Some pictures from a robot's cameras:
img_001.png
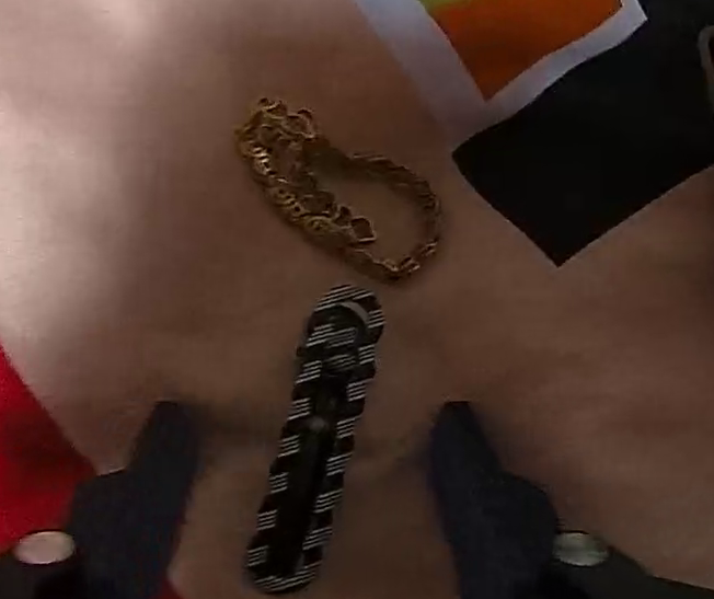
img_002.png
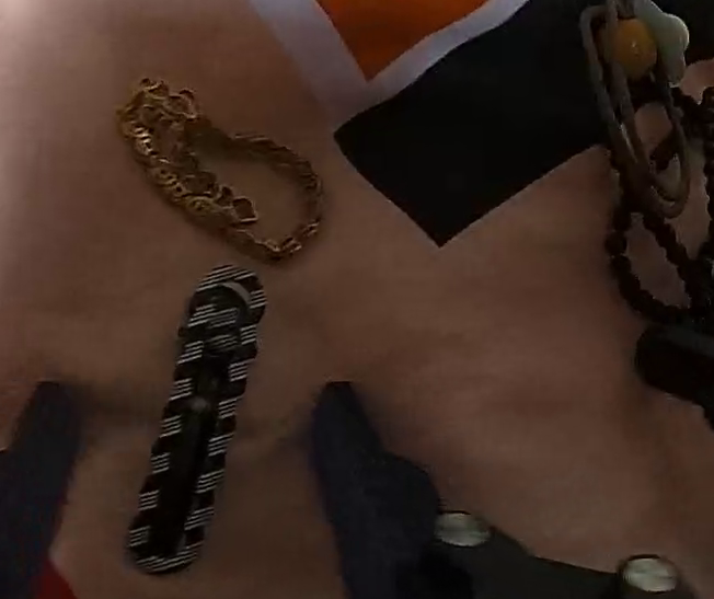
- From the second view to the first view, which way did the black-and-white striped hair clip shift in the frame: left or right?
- Right
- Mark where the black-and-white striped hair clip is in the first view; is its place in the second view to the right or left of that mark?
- Left
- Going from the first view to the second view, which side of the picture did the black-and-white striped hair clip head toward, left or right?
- Left
